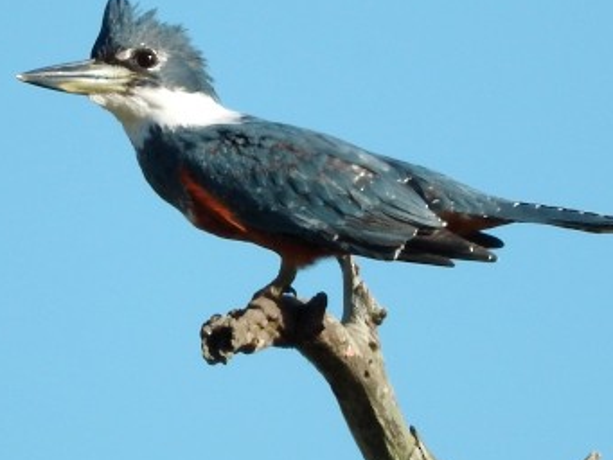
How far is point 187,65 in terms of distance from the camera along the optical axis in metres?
19.1

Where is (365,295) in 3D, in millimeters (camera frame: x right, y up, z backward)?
(248, -275, -16075)

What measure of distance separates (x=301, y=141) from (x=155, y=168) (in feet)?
2.84

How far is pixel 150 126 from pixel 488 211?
178 centimetres

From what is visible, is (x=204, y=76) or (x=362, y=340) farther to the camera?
(x=204, y=76)

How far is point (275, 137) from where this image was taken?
17.5 metres

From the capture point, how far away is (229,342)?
47.8 feet

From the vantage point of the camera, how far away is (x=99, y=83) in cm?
1881

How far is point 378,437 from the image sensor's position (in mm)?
15117

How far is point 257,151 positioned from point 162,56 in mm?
1850

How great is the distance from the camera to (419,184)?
17547mm

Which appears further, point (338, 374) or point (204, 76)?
point (204, 76)

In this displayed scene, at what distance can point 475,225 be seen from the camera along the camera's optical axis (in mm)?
17778

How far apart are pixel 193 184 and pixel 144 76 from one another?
1641 millimetres

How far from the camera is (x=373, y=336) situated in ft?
50.5

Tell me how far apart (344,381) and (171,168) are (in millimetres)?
2834

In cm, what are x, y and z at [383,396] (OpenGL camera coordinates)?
(30, -65, -1507)

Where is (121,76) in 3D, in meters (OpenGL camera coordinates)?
(-0.91, 0.75, -18.82)

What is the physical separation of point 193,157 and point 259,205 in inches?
31.1

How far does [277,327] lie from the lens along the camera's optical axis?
14.7 metres
